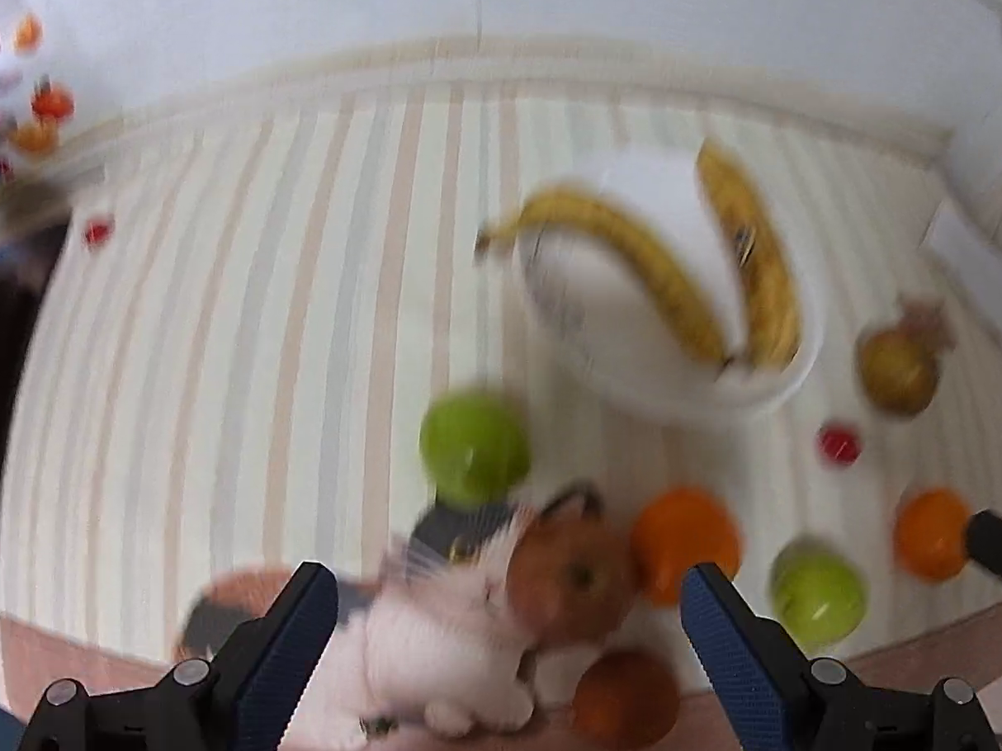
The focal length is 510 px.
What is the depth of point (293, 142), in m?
0.36
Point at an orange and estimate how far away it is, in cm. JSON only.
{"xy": [683, 529], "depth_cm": 22.6}
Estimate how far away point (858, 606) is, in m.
0.21
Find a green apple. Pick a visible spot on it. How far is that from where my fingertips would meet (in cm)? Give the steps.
Where the fingertips would meet: at (504, 559), depth ≈ 13.1 cm
Green apple: at (472, 439), depth ≈ 23.6 cm
Ahead = object depth − fingertip depth = 23.6 − 13.1 = 10.5 cm
Right of the fingertips ≈ -1.5 cm
Down from the fingertips ≈ -3.0 cm
Total distance = √(ahead² + right² + down²) = √(10.5² + (-1.5)² + (-3.0)²) = 11.0 cm
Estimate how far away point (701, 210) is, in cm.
32.8
